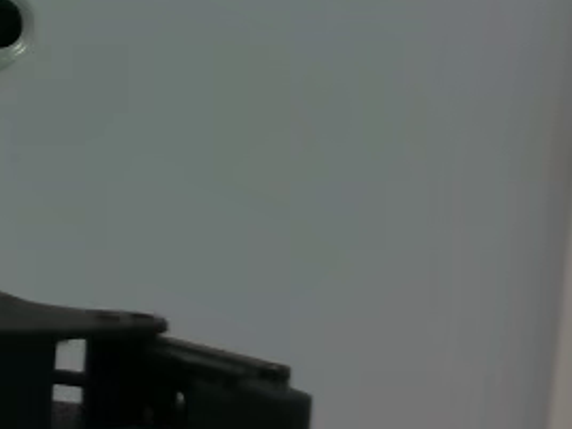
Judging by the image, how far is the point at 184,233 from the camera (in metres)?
0.73

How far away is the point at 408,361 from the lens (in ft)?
2.57

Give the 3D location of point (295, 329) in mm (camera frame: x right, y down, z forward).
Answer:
(5, 67, 759)

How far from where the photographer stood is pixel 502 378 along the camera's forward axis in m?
0.80

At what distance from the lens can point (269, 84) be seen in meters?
0.73

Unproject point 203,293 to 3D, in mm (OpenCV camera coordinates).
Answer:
(-47, 45, 739)

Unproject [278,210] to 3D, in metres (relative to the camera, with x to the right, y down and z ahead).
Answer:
(-0.004, -0.002, 0.743)

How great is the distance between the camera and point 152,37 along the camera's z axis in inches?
27.69

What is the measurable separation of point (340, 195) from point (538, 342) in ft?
0.52

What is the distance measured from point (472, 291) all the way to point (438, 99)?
11.8 centimetres

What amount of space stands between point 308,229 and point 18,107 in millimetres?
182

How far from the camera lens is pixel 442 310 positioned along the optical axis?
785 millimetres

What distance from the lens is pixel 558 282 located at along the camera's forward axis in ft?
2.64

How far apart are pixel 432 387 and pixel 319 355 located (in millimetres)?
75

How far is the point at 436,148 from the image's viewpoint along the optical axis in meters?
0.77

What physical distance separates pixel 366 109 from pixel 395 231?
0.245ft

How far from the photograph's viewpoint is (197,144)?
72.2cm

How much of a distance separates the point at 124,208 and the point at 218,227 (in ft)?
0.18
